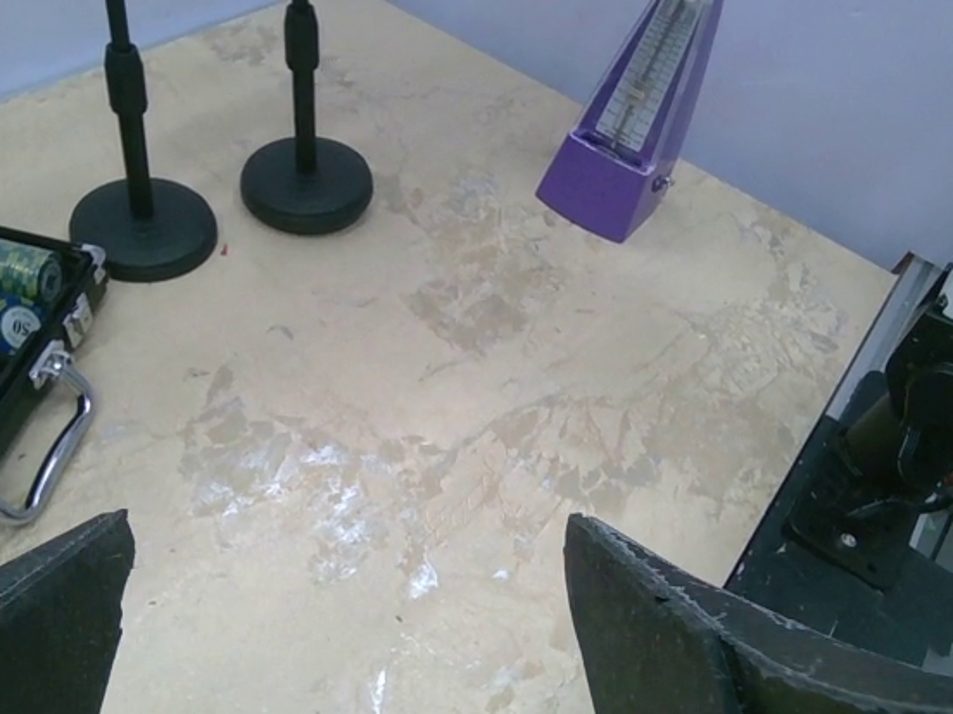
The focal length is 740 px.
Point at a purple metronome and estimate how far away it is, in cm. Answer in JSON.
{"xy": [606, 180], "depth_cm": 63.3}
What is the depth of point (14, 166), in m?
0.604
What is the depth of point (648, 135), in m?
0.608
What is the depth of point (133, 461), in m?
0.452
